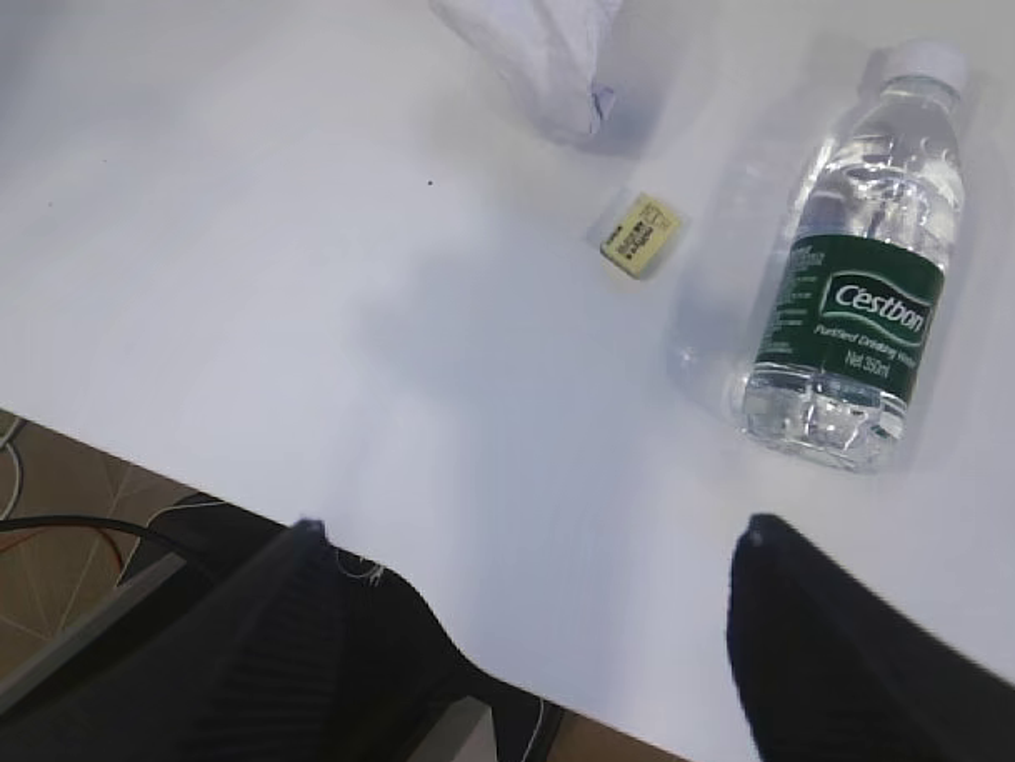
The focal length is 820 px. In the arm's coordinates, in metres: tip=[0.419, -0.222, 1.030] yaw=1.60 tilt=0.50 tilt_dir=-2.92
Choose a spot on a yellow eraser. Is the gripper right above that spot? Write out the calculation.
Yellow eraser: at (642, 234)
Where the gripper would land: (575, 460)
Offset right in the image ≈ 0.031 m
Offset up in the image ≈ 0.100 m
Image right, in the arm's axes = (cos(yaw), sin(yaw)) = (cos(1.60), sin(1.60)) = (-0.029, 1.000)
Image up, in the arm's axes = (-sin(yaw), cos(yaw)) = (-1.000, -0.029)
Move = offset right · image right + offset up · image up = 0.031 · (-0.029, 1.000) + 0.100 · (-1.000, -0.029) = (-0.101, 0.028) m
Target = tip + move = (0.419, -0.222) + (-0.101, 0.028) = (0.318, -0.194) m
Distance to move = √((-0.101)² + 0.028²) = 0.105 m
Lined up (within 0.02 m)? 0.105 ≥ 0.02, so no
